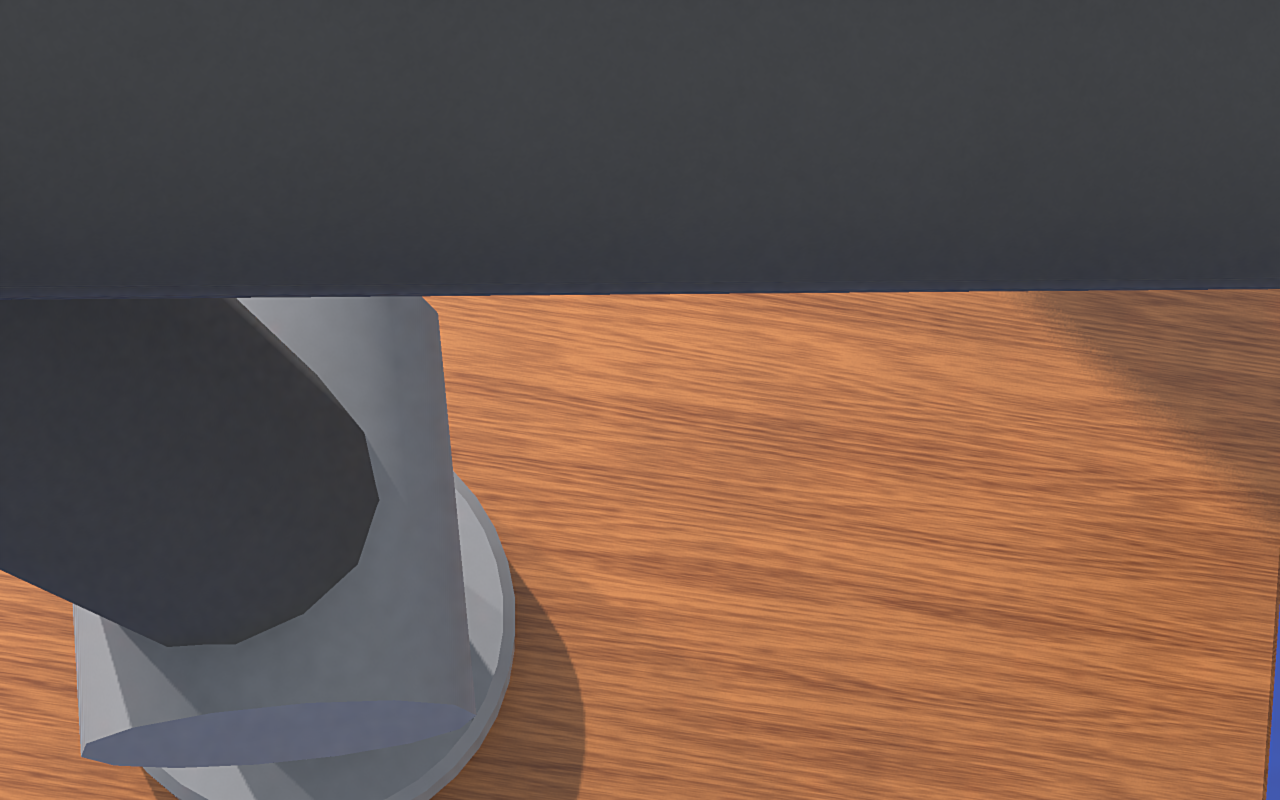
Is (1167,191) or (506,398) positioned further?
(506,398)

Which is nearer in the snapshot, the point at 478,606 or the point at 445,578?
the point at 445,578

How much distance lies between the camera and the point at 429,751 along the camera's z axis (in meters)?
0.835

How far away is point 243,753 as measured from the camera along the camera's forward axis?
0.725 m

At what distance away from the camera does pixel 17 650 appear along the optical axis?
0.872 m

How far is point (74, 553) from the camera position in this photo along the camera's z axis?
53.6 centimetres

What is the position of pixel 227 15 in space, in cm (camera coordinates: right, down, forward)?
(-5.6, -5.2, 34.6)

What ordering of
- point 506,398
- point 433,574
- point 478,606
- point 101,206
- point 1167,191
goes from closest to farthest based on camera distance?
point 101,206 < point 1167,191 < point 433,574 < point 478,606 < point 506,398

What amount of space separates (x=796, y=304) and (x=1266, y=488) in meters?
0.180

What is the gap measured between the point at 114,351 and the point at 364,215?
0.134 m

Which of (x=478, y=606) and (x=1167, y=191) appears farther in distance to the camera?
(x=478, y=606)

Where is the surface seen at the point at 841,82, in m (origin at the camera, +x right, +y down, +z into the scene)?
(0.030, -0.047, 0.378)

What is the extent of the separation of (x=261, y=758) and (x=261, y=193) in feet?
1.338

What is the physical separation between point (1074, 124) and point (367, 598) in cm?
32.0

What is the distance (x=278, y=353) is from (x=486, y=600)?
263 millimetres

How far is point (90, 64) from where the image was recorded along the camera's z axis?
341mm

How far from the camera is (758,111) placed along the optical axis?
37.4 cm

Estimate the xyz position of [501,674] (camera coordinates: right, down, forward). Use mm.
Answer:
(-46, 91, 845)

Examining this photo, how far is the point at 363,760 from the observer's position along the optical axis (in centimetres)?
83.3

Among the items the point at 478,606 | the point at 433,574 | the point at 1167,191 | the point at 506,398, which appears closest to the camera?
the point at 1167,191

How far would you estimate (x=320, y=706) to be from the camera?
2.159ft

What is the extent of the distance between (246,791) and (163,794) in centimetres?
4.7

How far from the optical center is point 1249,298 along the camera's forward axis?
0.928 meters
